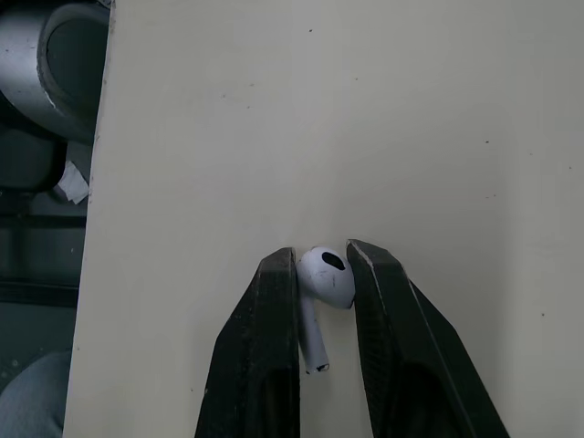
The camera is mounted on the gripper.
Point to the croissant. No croissant visible
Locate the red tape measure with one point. No red tape measure in view
Which is farther from the spot the photo was taken from, the earbud or the surface at 242,233? The surface at 242,233
